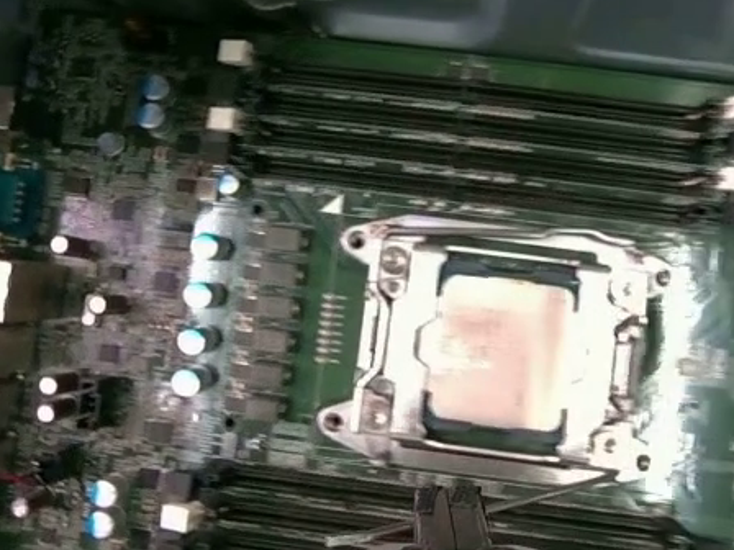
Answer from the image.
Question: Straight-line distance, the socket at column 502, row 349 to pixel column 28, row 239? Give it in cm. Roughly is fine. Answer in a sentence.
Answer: My estimate is 15 cm.

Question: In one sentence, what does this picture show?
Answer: It shows a green computer motherboard with a processor held in a metal-framed socket, seen from above with a dark gripper at the bottom edge.

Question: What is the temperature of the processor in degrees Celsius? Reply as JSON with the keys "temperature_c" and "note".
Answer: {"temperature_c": null, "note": "The photo can't show how hot or cold the processor is."}

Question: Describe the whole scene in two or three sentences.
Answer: A green circuit board fills most of the view, with a processor clamped in a shiny metal frame right of centre. Long dark memory slots run above and below it, and rows of round capacitors and other small parts sit to the left. The tips of a dark gripper reach in from the bottom edge.

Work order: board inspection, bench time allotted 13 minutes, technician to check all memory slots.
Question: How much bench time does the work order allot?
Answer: 13 minutes

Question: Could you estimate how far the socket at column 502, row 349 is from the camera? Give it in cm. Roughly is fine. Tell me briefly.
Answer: Approximately 19 cm.

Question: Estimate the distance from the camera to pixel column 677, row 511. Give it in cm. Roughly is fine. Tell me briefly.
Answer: Estimated at 19 cm.

